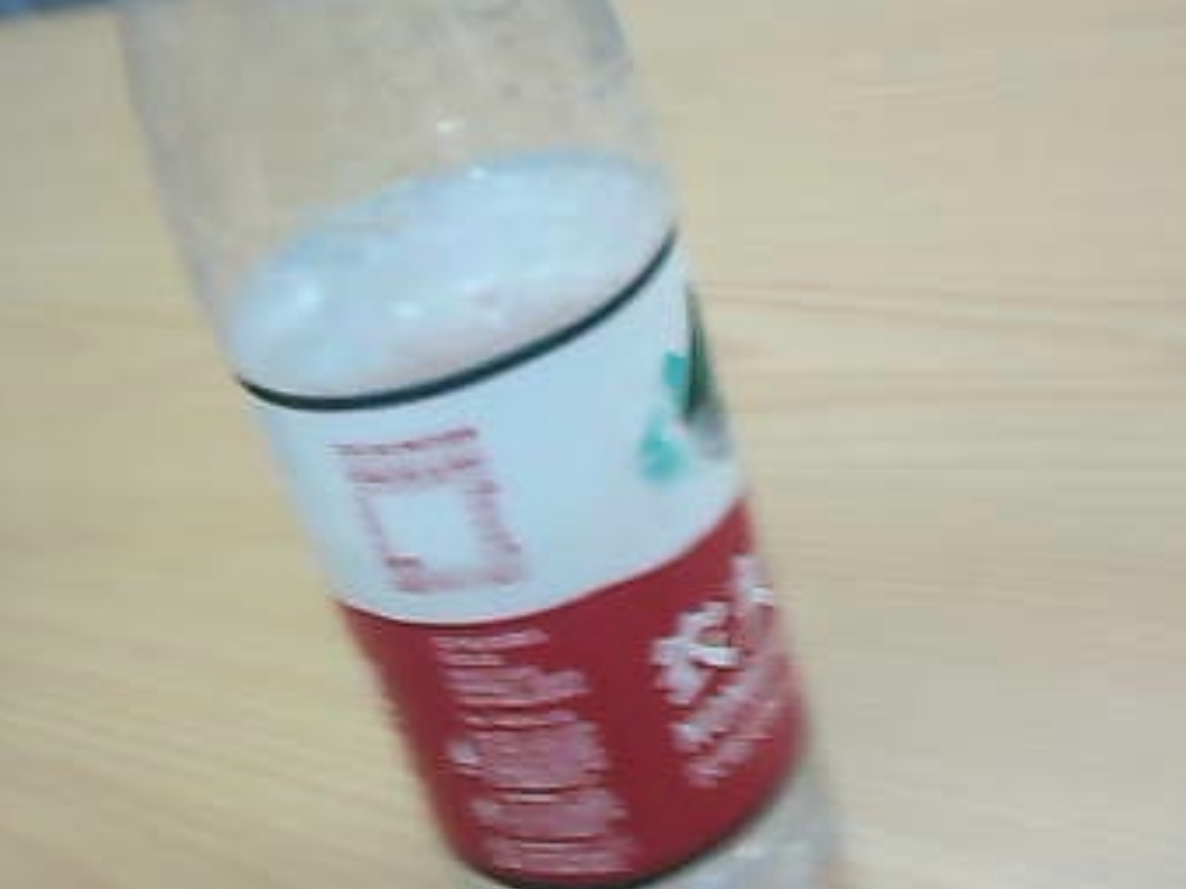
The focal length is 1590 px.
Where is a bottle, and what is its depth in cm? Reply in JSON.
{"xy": [411, 176], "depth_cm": 18.1}
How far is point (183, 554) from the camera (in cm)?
42.1
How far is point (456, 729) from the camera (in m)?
0.219
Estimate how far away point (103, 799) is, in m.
0.347
